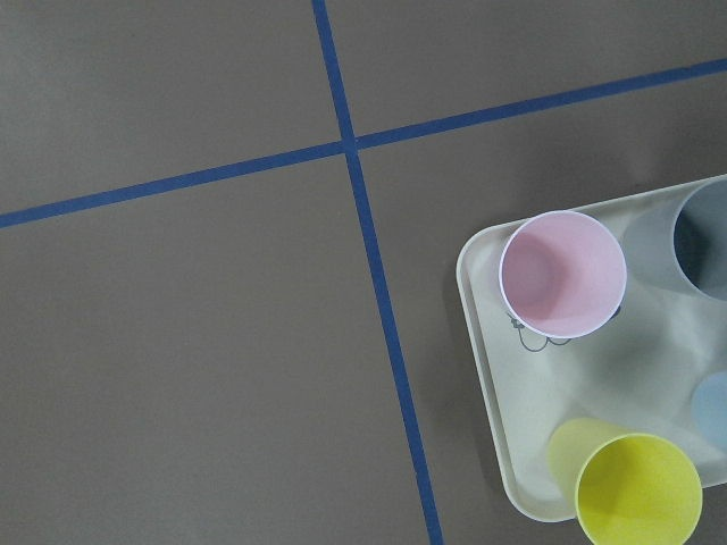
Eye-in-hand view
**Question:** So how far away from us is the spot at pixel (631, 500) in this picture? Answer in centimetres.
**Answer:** 35.5 centimetres

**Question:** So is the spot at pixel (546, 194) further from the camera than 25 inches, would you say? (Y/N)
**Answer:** N

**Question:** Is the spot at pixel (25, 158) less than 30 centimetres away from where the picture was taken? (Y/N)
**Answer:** N

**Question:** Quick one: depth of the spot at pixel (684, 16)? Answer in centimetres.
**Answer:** 40.5 centimetres

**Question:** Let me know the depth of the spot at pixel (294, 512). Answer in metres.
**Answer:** 0.395 metres

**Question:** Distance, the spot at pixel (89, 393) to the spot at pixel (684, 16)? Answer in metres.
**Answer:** 0.539 metres

